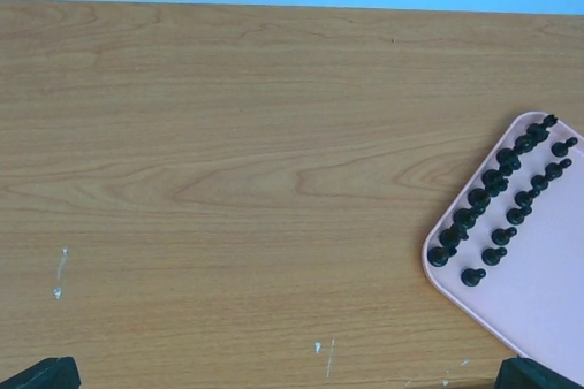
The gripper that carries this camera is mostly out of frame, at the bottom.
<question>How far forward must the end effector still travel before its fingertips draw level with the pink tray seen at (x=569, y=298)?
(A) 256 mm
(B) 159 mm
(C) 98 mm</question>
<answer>(A)</answer>
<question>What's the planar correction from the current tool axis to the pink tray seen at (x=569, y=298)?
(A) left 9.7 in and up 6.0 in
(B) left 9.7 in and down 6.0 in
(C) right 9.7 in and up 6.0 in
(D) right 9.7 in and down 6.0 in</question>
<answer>(D)</answer>
